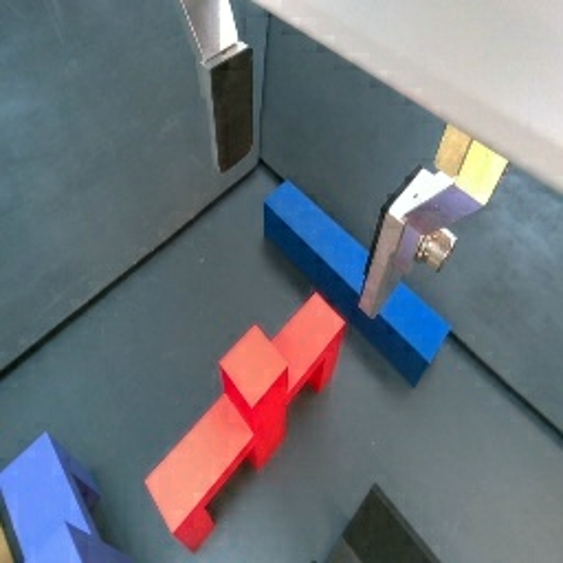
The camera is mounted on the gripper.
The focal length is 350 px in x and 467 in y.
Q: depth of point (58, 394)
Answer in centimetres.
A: About 30.2 centimetres.
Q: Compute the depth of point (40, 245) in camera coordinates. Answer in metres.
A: About 0.316 metres.
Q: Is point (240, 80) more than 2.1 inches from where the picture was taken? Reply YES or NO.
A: YES.
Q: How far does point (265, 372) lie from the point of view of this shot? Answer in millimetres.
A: About 205 millimetres.
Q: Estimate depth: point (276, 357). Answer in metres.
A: About 0.210 metres.
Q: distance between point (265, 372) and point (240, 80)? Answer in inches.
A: About 4.9 inches.
